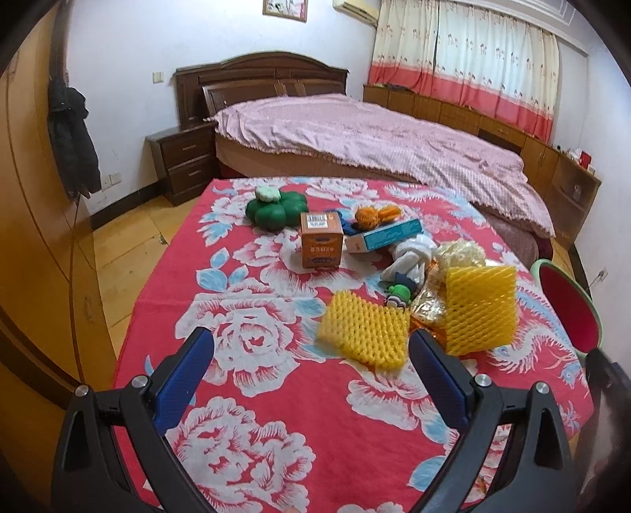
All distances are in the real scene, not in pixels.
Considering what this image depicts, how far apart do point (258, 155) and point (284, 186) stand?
0.910 metres

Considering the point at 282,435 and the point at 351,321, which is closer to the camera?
the point at 282,435

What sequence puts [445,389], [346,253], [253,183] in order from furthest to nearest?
[253,183]
[346,253]
[445,389]

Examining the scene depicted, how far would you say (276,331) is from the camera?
21.9 cm

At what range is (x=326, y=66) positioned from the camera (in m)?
2.071

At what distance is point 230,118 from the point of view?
1.365 m

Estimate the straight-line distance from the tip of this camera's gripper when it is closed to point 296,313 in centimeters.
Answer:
10.8

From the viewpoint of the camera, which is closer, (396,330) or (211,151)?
(396,330)

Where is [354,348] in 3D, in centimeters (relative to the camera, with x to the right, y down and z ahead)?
(3.6, 7.5, 19.7)

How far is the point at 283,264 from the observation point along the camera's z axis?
28.6 cm

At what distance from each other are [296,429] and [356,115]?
198.6 centimetres

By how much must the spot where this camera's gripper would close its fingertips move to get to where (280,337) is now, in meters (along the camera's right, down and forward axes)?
(-0.029, 0.036, 0.084)

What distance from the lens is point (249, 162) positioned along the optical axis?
1294 millimetres

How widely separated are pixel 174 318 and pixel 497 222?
87.0 cm

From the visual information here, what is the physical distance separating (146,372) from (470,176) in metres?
0.992

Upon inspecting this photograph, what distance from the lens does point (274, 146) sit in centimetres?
111.8

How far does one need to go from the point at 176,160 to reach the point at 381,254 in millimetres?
1541

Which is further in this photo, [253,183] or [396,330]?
[253,183]

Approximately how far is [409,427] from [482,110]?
3482 mm

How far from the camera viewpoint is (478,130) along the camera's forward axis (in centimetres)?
207.4

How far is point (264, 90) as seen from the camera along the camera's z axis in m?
1.713

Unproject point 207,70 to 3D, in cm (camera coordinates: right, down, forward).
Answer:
(-80.9, -146.6, 130.7)

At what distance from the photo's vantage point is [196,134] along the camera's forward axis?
130.9cm

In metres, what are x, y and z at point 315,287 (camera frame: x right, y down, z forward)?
(0.003, 0.028, 0.261)

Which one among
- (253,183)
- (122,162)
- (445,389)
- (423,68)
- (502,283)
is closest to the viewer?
(445,389)

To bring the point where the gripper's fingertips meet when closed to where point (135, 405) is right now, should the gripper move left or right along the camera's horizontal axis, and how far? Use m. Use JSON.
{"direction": "left", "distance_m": 0.055}

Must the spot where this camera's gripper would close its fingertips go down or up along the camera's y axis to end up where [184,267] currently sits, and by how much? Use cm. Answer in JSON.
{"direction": "up", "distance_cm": 2.7}
